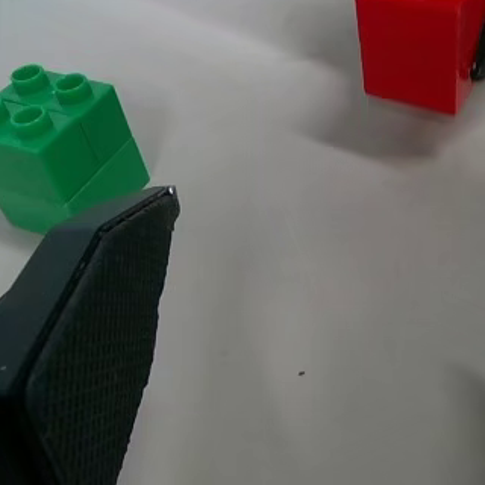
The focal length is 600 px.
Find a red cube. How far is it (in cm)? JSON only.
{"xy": [422, 0], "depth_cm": 15.1}
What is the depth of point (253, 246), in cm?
15.8
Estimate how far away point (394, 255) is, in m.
0.152
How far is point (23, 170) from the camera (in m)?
0.148
